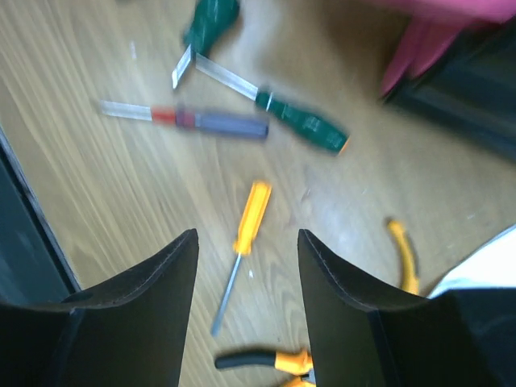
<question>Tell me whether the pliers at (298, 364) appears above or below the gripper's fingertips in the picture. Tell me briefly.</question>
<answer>In the picture, the pliers at (298, 364) is below the gripper's fingertips.</answer>
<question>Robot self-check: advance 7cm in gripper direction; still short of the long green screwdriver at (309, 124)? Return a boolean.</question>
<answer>true</answer>
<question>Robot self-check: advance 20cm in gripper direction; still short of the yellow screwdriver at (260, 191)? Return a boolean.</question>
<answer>false</answer>
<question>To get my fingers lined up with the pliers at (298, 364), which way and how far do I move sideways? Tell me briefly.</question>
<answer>Estimate: 4.3cm right.</answer>
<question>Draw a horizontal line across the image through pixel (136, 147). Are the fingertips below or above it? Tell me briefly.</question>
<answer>In the image, the fingertips are below pixel (136, 147).</answer>
